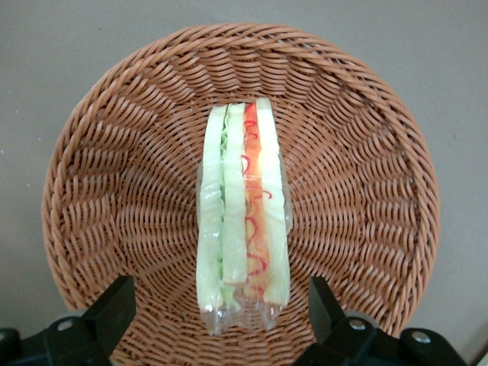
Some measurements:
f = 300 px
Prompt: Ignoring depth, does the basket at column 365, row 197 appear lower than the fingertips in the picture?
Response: no

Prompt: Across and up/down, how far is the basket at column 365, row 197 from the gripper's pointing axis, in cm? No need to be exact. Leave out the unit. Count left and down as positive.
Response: (-12, -3)

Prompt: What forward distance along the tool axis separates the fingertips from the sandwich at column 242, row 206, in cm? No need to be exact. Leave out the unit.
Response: 1

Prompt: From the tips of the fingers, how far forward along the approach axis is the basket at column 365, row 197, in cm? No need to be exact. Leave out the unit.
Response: 10

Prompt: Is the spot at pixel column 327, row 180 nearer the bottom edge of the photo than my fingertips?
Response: no

